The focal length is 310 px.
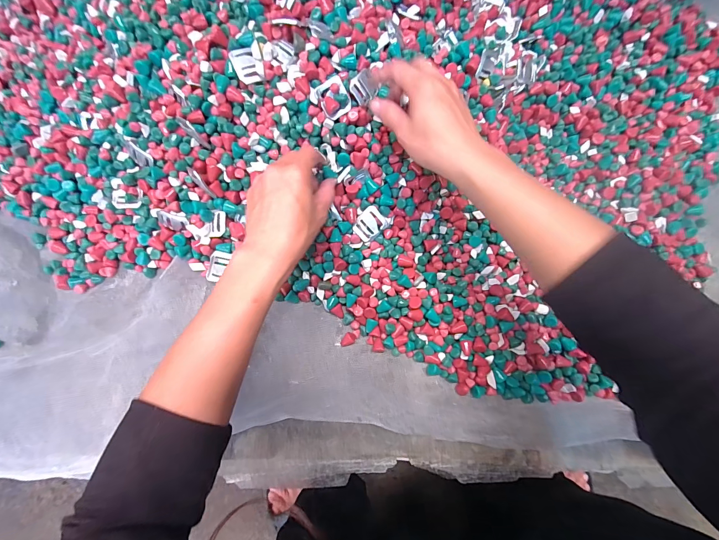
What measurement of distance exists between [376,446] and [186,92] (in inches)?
16.81

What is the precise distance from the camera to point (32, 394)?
33.7cm

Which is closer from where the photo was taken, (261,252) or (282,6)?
(261,252)

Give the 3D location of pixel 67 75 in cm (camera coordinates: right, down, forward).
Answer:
(-33.8, -22.5, 35.7)

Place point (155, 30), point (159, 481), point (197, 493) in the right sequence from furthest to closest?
point (155, 30) > point (197, 493) > point (159, 481)

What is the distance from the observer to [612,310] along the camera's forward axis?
198 millimetres

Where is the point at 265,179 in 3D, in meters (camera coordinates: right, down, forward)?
(-0.080, -0.076, 0.261)

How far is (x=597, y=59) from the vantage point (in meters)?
0.40

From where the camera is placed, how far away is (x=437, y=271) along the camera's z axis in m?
0.36

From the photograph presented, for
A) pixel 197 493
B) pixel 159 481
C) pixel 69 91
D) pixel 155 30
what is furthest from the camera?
pixel 69 91

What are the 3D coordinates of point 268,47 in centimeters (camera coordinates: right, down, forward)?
(-9.0, -21.9, 30.5)

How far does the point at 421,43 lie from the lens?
0.35 metres

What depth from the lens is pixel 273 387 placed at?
341 millimetres

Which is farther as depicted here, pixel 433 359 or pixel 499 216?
pixel 433 359

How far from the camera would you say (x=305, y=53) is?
0.32 meters

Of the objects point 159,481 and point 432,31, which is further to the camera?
point 432,31

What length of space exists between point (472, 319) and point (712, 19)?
0.53 metres

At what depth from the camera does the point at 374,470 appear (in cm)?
34.9

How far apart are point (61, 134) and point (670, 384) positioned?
0.60 m

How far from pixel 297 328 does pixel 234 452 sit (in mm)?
146

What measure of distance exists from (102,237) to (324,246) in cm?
26.7

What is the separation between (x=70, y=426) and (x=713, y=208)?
81.1 cm

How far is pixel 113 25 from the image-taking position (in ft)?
1.10
